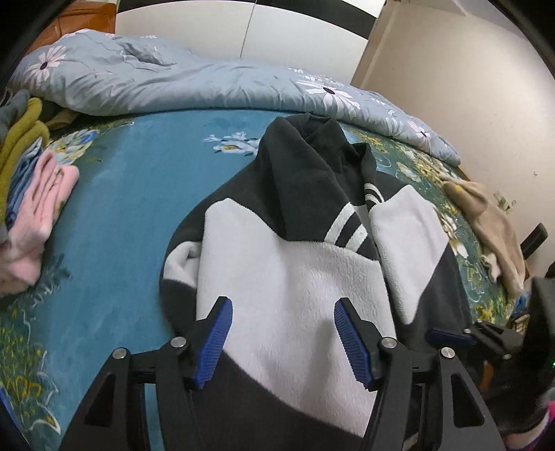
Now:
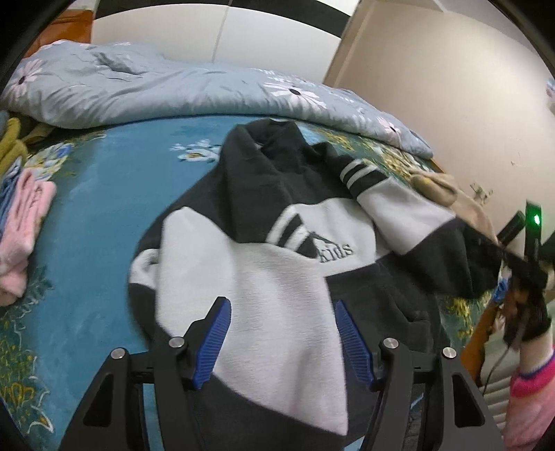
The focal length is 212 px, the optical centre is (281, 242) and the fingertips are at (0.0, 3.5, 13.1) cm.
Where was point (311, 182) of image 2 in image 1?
[351, 183]
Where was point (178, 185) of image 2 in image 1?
[214, 176]
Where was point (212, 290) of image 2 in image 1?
[258, 290]
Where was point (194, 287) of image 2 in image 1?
[238, 286]
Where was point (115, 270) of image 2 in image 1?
[144, 263]
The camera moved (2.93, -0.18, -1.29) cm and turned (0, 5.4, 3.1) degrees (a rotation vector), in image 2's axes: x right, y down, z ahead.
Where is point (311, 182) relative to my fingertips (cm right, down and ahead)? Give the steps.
In image 1: (351, 183)
Lens distortion: too large to triangulate
Estimated depth ≈ 34.5 cm
Right of the camera ≈ 5.1 cm
Down from the camera ≈ -10.2 cm
From the fingertips = (right, down, depth) − fingertips = (5.1, -10.2, 34.5) − (0.0, 3.5, 13.1) = (5.1, -13.7, 21.4) cm
If I closed now, would that point be between the fingertips? no
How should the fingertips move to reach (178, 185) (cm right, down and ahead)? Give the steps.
In image 1: (214, 176)
Lens distortion: too large to triangulate
Estimated depth ≈ 28.2 cm
Right of the camera ≈ -15.4 cm
Down from the camera ≈ -8.6 cm
From the fingertips = (right, down, depth) − fingertips = (-15.4, -8.6, 28.2) − (0.0, 3.5, 13.1) = (-15.4, -12.1, 15.1) cm
If I closed now, would that point be between the fingertips? no
